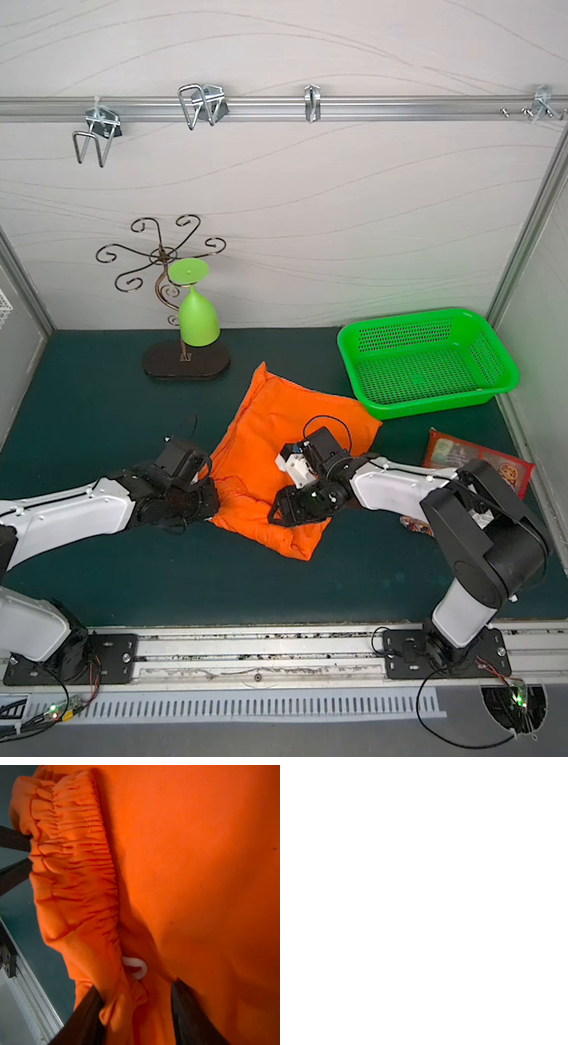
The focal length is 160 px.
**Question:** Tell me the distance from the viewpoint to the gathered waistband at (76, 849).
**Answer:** 9.7 cm

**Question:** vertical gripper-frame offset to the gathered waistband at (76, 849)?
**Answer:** 7.3 cm up

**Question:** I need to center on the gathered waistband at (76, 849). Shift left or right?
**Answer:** left

